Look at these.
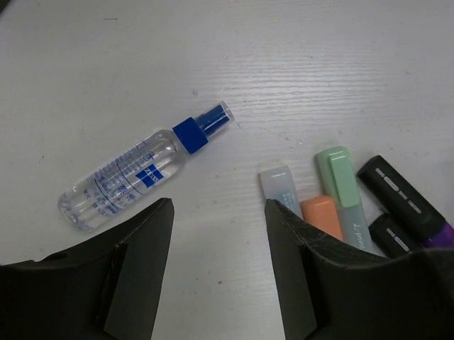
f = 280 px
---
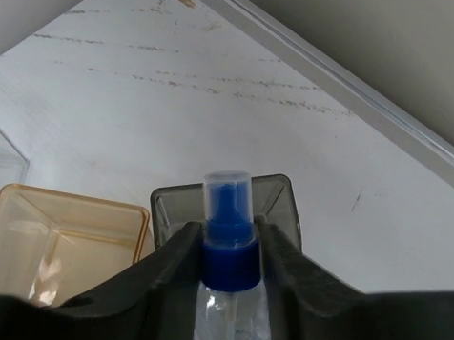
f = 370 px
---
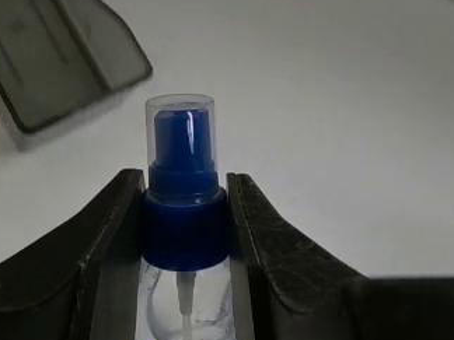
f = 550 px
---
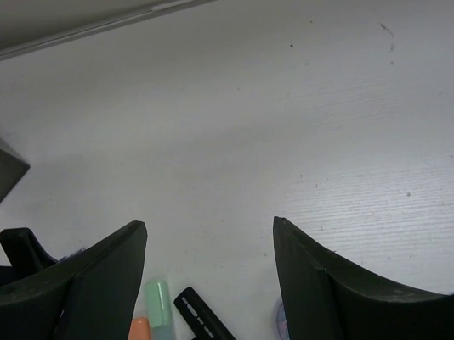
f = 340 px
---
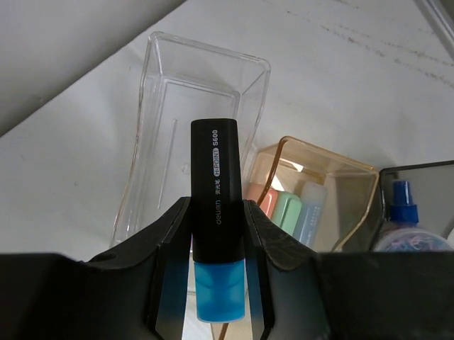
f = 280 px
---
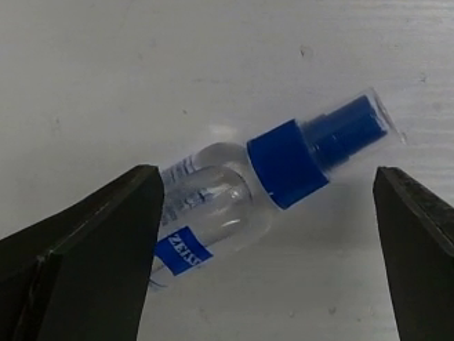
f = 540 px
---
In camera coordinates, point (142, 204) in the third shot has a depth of 0.13 m.
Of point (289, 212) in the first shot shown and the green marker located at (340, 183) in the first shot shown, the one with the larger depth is the green marker located at (340, 183) in the first shot shown.
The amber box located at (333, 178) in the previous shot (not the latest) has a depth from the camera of 0.26 m.
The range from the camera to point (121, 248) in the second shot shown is 0.26 m.
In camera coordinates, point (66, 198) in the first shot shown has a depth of 0.20 m.
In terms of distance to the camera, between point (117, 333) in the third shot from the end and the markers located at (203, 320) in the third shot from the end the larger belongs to the markers located at (203, 320) in the third shot from the end.
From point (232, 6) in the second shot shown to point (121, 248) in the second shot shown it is 0.25 m.
